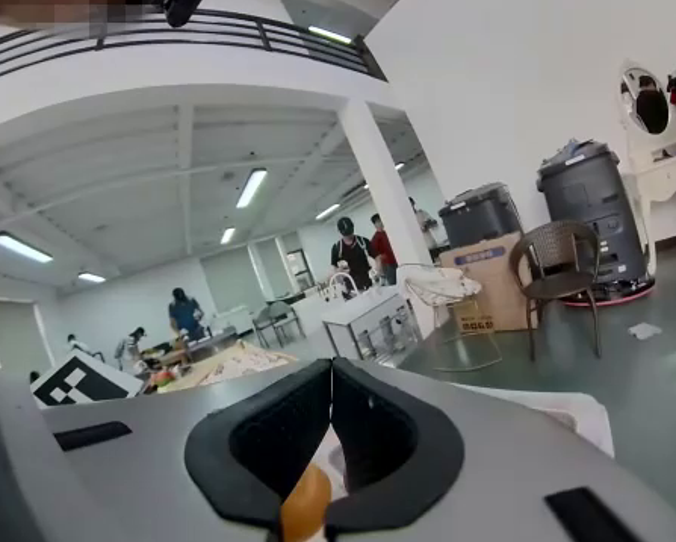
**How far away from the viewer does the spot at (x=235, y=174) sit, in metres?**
2.676 metres

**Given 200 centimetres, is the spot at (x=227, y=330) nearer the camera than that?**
no

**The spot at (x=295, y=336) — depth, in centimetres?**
460.6 centimetres

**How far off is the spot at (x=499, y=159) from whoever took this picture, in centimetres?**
169.9 centimetres

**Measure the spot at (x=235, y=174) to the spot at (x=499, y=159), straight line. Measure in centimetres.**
302.1 centimetres

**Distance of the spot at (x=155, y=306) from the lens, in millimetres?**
4118 millimetres

